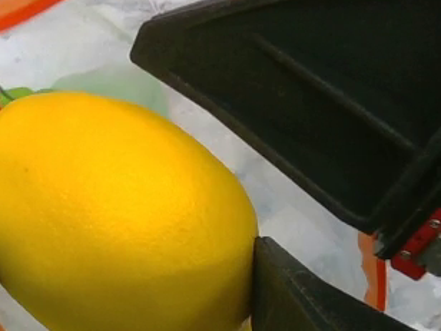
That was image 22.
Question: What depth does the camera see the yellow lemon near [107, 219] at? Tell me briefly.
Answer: Looks like 0.120 m.

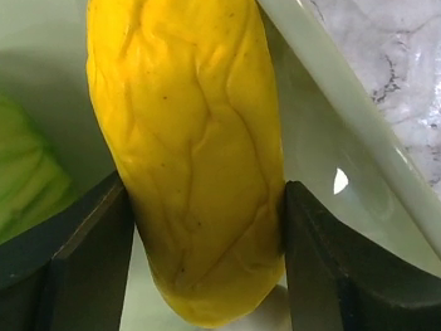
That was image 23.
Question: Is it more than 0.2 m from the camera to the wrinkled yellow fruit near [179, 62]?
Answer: no

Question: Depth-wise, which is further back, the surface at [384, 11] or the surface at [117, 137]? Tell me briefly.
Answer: Farther: the surface at [384, 11]

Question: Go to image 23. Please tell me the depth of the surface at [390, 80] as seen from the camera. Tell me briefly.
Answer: 0.161 m from the camera.

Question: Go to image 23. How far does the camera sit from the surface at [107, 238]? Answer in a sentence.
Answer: The depth is 0.113 m.

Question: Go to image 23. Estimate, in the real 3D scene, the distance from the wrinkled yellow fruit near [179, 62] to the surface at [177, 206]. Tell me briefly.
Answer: Roughly 0.037 m.

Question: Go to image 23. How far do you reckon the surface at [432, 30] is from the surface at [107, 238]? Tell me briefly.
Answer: Close to 0.118 m.

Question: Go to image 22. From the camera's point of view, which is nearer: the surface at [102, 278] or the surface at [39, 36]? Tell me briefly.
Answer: Going with the surface at [102, 278].

